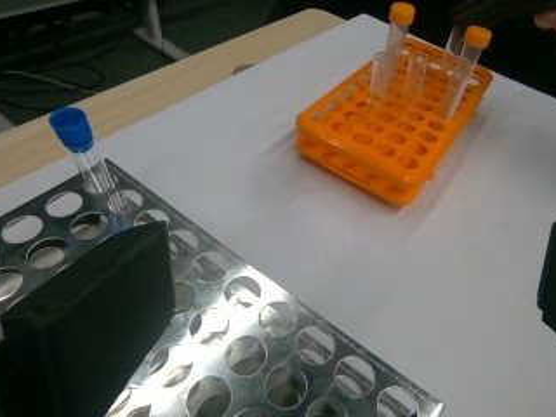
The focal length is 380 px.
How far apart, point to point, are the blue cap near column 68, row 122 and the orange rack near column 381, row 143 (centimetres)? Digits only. 23.0
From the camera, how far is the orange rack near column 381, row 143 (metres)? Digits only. 0.332
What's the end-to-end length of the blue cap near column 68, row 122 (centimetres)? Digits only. 2.2
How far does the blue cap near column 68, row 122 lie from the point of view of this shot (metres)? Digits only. 0.187
